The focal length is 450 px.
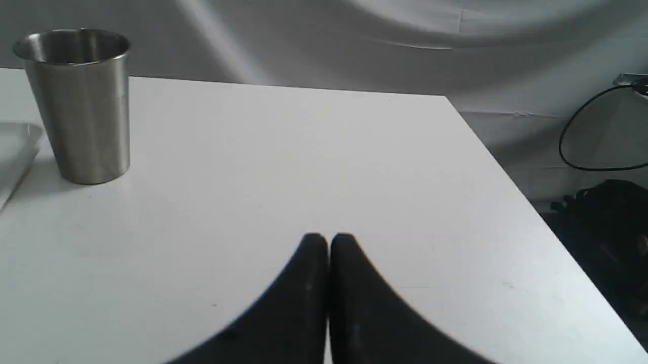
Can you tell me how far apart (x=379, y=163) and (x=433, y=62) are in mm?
584

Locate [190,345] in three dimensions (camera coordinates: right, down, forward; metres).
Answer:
(-0.087, 0.114, 0.296)

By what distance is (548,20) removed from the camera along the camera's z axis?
1013mm

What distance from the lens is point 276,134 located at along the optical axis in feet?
1.825

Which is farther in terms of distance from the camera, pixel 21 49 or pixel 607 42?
pixel 607 42

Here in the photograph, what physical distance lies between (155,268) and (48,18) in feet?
2.430

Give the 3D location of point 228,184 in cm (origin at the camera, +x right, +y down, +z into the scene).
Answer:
(-9.6, 1.3, 45.2)

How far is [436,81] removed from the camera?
41.77 inches

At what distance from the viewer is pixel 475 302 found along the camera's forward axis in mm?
367

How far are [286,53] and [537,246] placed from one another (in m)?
0.680

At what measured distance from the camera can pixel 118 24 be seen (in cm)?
88.3

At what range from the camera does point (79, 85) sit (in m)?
0.365

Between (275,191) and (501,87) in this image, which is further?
(501,87)

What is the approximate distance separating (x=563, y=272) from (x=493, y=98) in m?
0.771

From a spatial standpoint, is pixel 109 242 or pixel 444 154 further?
pixel 444 154

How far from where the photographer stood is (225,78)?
3.207ft

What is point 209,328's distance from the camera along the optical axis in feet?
1.015

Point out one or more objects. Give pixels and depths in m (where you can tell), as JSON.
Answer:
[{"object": "cup", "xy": [78, 103], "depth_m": 0.374}, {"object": "black cable", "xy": [560, 143]}]
